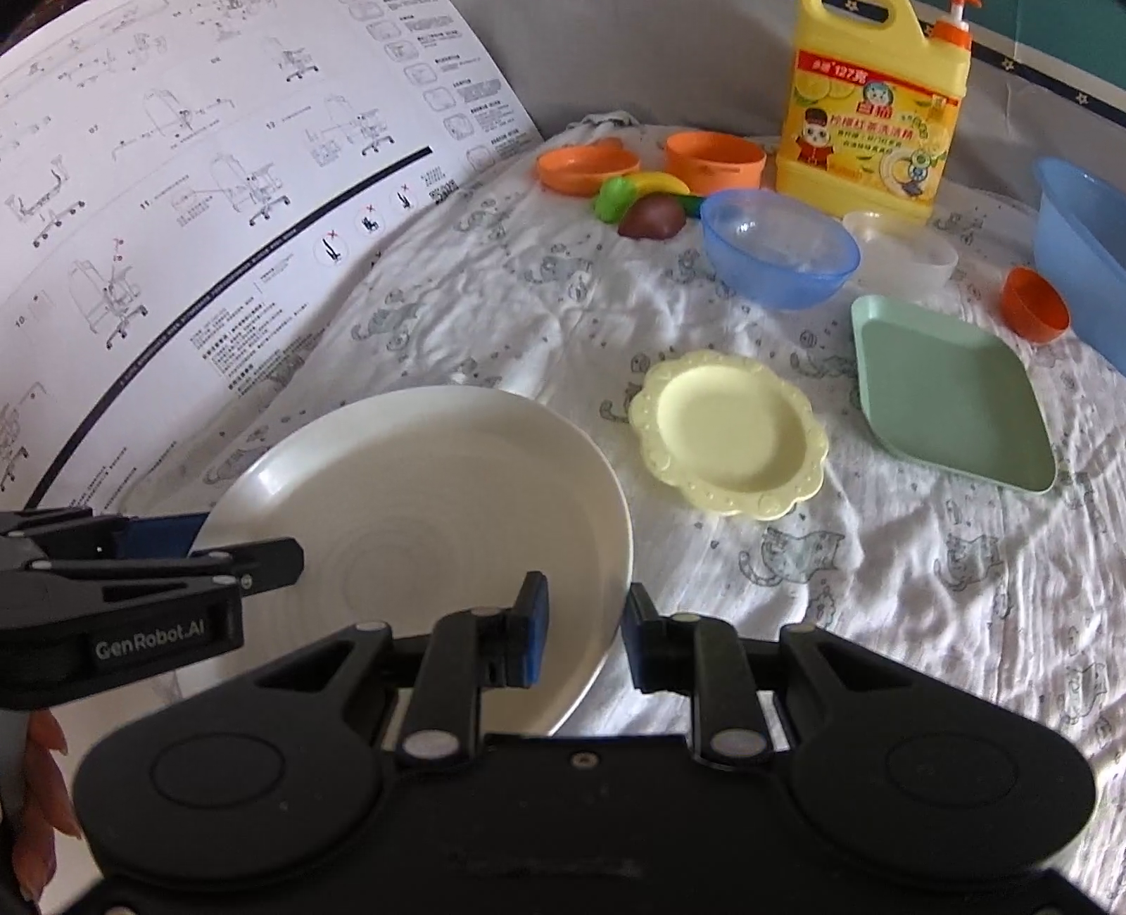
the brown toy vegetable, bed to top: 2.3 centimeters
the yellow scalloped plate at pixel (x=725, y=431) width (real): 9.9 centimeters
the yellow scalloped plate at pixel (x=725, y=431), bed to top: 1.6 centimeters
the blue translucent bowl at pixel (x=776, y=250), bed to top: 4.9 centimeters
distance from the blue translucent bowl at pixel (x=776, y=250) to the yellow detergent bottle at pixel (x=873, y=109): 17.0 centimeters
